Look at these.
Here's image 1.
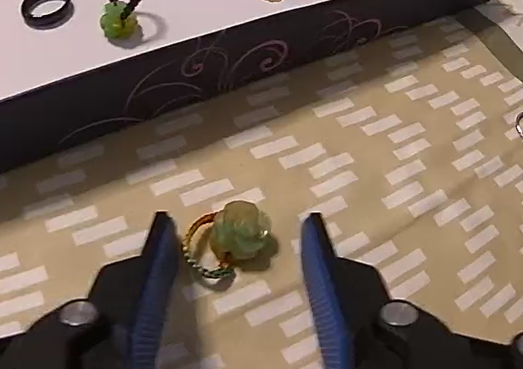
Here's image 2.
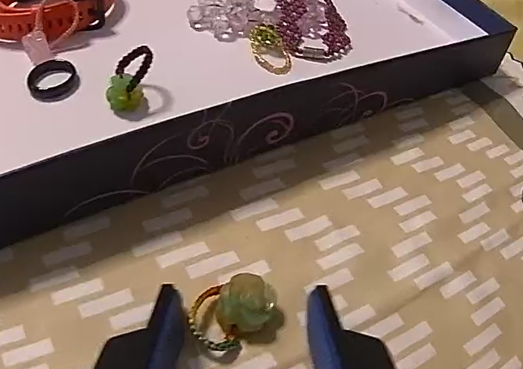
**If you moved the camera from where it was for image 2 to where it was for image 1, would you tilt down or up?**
down

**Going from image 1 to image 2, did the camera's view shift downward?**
no

